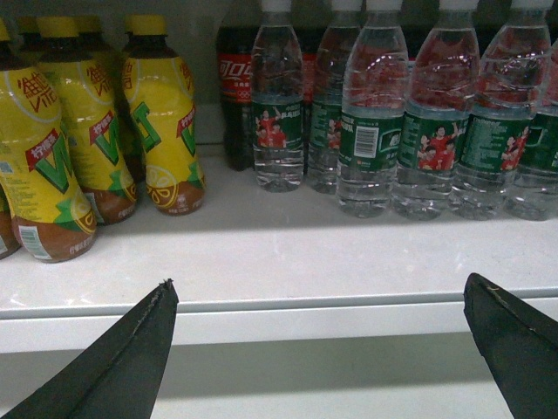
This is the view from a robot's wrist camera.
From where this photo was taken, how far away is the green label seen at 369,139? Roughly is fine. Spell it out.
Answer: Three hundred fifty-six millimetres.
pointing at the red label seen at 235,69: required horizontal and vertical move
Roughly is fine. Spell it out.
Answer: Left: seventy-two millimetres / up: seven millimetres.
Determine whether the gripper is lined up with the green label seen at 369,139 to a tolerance of 37 millimetres. Yes or no?
Answer: No.
Measured only along the gripper's pointing direction, how far away from the fingertips is the red label seen at 235,69? Roughly is fine. Spell it out.
Answer: Three hundred ninety-eight millimetres.
